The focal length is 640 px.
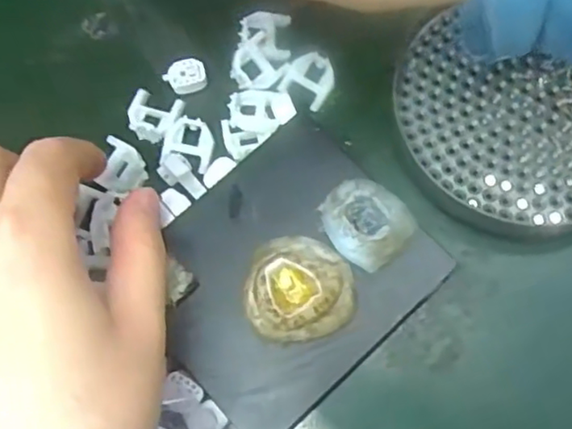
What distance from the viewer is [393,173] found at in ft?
0.921

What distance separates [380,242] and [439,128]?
6.3cm

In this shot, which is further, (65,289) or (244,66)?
(244,66)

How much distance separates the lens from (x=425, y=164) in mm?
267

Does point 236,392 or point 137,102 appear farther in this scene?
point 137,102

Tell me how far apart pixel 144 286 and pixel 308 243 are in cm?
6.6

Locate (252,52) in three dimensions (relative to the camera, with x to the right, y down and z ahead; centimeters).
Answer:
(-1.5, -7.3, 28.7)

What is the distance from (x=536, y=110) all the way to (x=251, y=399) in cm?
16.9

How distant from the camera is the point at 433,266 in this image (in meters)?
0.246

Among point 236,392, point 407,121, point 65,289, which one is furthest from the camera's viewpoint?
point 407,121

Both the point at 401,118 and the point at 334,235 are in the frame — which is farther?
the point at 401,118

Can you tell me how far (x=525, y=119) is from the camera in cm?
26.9

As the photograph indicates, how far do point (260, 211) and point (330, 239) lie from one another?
0.030m

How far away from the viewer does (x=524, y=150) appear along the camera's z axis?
0.872 feet

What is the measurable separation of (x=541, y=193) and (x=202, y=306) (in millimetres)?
146

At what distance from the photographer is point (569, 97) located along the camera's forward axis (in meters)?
0.269

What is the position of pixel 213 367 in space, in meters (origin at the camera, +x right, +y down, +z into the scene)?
(-0.028, 0.058, 0.244)

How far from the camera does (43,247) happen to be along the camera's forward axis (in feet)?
0.596

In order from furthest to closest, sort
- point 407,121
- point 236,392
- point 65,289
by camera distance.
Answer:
1. point 407,121
2. point 236,392
3. point 65,289

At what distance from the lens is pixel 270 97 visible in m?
0.285

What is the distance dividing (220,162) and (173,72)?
0.156 feet

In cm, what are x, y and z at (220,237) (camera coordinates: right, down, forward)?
(-2.6, 0.9, 25.3)

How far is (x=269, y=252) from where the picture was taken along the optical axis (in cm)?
24.6
